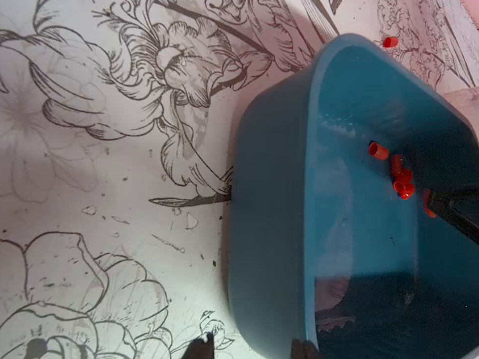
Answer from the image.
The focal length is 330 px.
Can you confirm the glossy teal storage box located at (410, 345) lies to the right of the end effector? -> yes
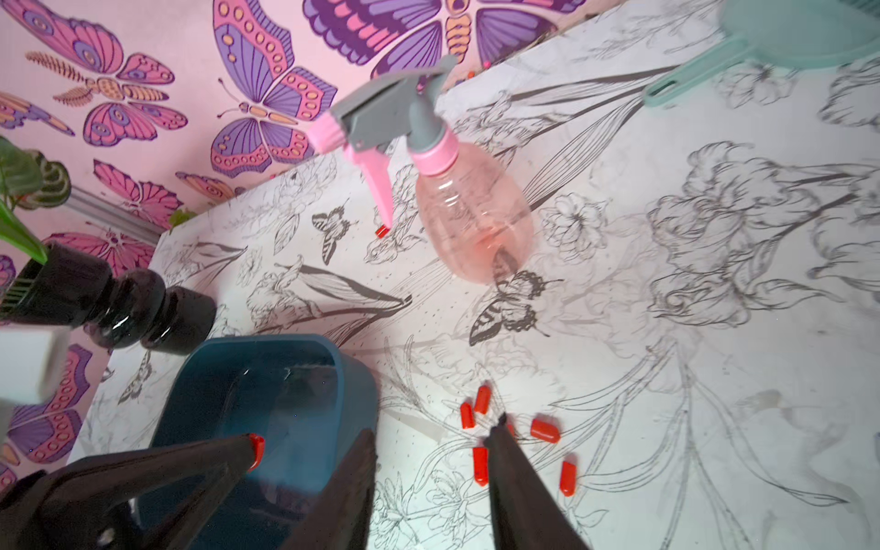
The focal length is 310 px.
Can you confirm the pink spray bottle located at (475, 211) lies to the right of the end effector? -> yes
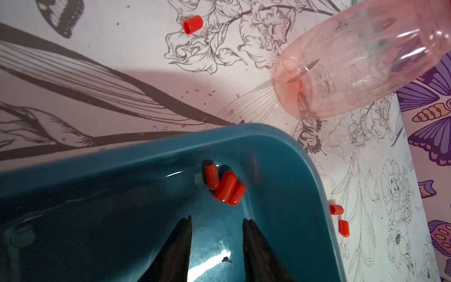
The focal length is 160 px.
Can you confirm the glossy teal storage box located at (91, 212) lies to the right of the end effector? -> no
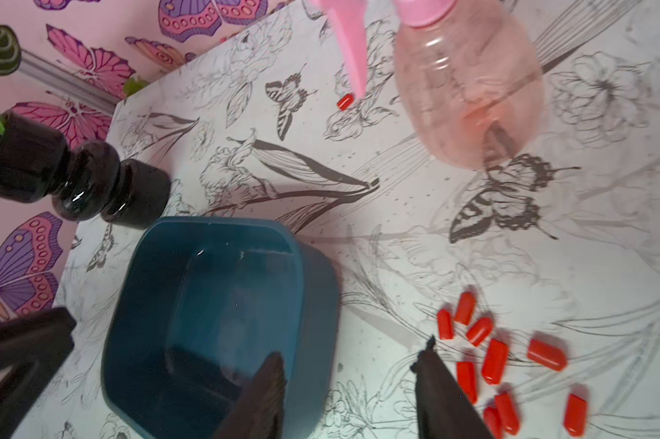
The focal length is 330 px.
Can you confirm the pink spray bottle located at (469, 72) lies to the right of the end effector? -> yes
